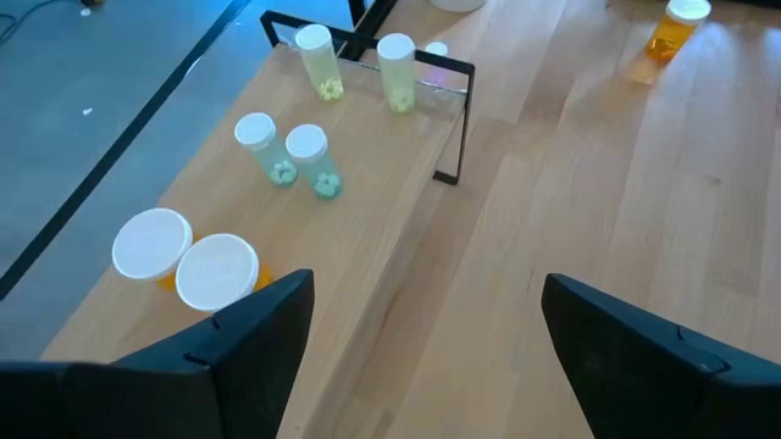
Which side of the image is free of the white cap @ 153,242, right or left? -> right
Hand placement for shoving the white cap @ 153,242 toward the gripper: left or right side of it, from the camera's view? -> left
